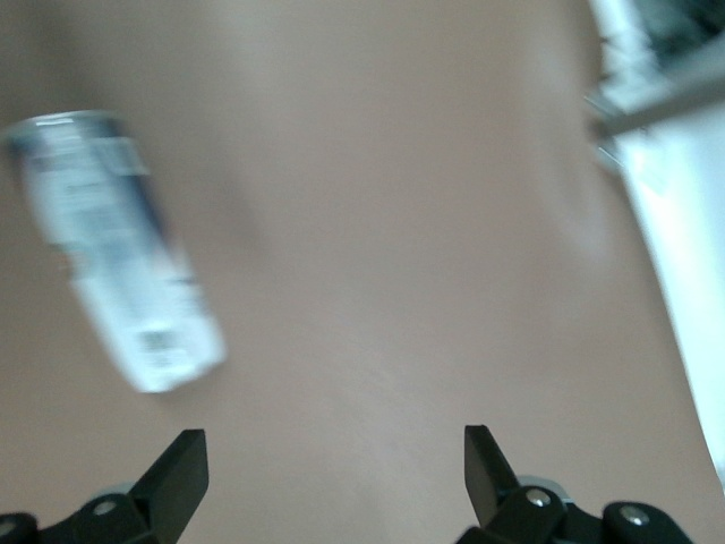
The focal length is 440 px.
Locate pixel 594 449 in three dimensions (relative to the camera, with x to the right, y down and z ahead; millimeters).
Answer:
(267, 205, 507)

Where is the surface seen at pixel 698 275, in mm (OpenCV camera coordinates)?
(377, 2, 492)

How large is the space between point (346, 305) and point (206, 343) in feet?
0.438

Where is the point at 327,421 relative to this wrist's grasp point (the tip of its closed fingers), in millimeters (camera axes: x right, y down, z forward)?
(-26, 86, 269)

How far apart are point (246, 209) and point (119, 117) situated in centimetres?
13.0

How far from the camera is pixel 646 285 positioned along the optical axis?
508 millimetres

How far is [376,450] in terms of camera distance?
44.6cm

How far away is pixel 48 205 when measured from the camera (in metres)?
0.330

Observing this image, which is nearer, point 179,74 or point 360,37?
point 179,74

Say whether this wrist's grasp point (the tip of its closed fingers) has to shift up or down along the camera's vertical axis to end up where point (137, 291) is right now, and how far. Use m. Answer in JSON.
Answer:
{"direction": "up", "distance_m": 0.045}

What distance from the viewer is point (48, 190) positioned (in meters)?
0.329

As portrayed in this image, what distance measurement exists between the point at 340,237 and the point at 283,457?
0.724 ft

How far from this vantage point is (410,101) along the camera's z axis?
0.430m

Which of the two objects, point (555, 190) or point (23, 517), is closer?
point (23, 517)

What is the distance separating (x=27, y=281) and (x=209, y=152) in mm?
187

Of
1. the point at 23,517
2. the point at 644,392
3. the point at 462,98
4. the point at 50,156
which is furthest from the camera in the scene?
the point at 644,392

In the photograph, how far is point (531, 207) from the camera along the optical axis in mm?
465

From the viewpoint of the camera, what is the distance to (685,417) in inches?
20.99

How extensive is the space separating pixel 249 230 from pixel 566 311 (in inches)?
13.84

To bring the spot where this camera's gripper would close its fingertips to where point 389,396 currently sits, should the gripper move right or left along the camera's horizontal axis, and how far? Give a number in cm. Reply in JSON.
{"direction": "right", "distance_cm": 3.5}

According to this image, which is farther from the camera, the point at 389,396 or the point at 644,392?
the point at 644,392

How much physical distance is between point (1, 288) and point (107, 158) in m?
0.144

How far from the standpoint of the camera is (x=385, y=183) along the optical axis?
0.430m

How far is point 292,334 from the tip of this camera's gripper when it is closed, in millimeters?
264

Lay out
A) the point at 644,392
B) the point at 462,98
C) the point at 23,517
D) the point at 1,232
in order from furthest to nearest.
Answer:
the point at 644,392
the point at 462,98
the point at 1,232
the point at 23,517

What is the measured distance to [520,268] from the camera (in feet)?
1.548

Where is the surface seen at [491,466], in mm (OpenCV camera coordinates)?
(35, 53, 120)
